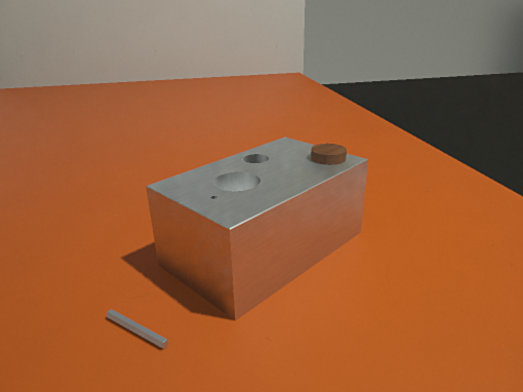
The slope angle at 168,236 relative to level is 90 deg.
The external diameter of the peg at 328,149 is 3.2 cm.
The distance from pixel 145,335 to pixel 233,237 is 9.3 cm.
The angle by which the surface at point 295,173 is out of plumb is 90 deg.
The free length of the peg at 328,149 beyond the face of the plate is 0.9 cm.
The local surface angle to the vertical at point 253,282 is 0 deg.
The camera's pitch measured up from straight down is 64 deg.
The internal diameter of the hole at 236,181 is 3.9 cm.
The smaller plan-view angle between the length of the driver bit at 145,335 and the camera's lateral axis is 33 deg.
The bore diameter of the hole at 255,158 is 2.4 cm.
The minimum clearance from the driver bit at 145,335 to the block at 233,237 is 4.6 cm.
